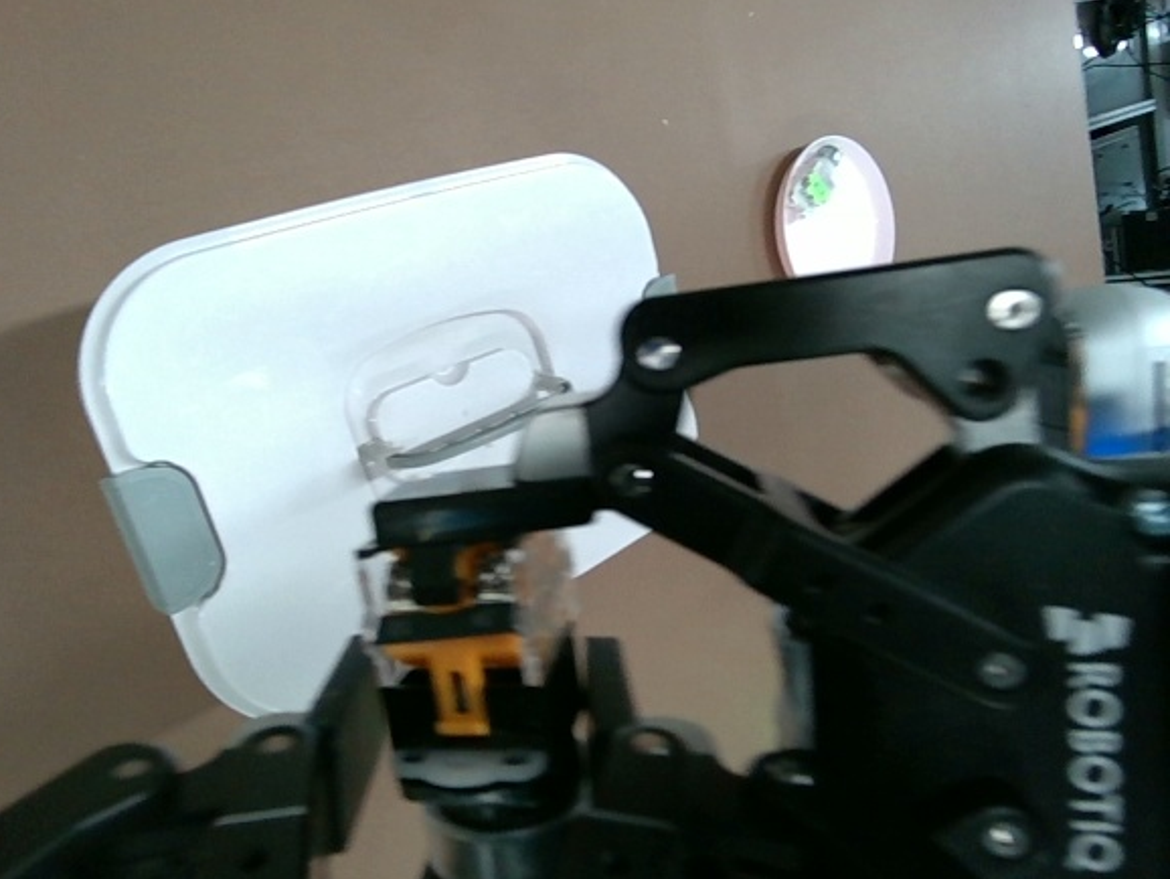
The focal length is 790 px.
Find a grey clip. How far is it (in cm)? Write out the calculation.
Position in the image: (154, 501)
Edges: (141, 468), (197, 600)
Size in the image = √((197 − 141)² + (600 − 468)²) = 143 px
Physical size ≈ 6.3 cm
Distance = focal length × physical size ÷ size in the image = 790 × 6.3 ÷ 143 = 34.8 cm
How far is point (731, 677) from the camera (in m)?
0.756
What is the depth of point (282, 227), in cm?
36.2
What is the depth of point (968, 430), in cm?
11.2
